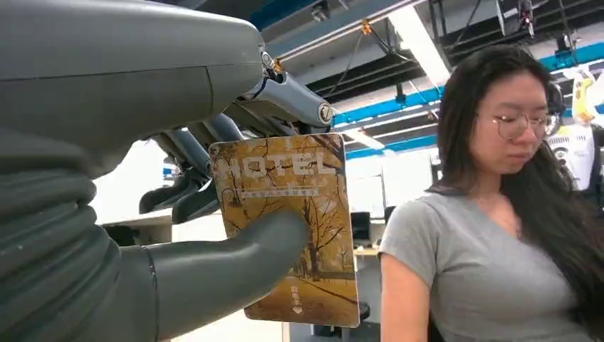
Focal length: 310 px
By my estimate, pixel (555, 143) is 1.46 metres from the camera.
By my estimate, pixel (575, 110) is 1.48 metres from the camera.
Pixel (555, 143) and pixel (575, 110) sit about 0.20 metres from each other.
